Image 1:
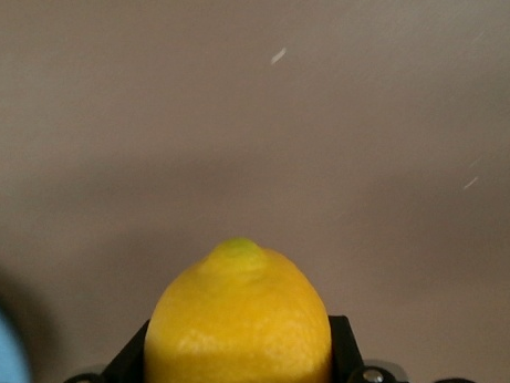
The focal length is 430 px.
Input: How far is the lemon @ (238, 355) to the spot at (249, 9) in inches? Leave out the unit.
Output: 8.8
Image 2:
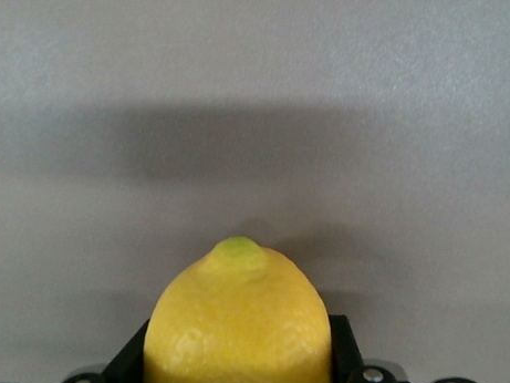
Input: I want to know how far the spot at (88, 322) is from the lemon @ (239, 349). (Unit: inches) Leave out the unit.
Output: 3.8
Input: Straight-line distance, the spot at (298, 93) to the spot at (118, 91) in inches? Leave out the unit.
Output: 2.7
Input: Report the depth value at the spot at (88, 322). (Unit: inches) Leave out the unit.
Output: 7.3
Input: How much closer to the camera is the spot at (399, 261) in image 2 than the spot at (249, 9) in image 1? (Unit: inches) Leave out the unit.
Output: 4.3
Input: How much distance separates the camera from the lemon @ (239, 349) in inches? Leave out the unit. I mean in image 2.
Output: 4.6
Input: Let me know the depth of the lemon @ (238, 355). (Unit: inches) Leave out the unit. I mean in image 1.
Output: 4.5
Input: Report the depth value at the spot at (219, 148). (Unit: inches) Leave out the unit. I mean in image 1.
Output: 11.4
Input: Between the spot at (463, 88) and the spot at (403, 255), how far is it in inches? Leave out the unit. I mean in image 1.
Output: 4.8
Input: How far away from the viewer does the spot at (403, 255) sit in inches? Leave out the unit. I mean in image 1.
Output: 11.9
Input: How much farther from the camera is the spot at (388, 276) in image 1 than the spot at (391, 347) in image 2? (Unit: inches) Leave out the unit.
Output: 5.5
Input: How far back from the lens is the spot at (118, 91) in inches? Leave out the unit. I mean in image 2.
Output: 6.5
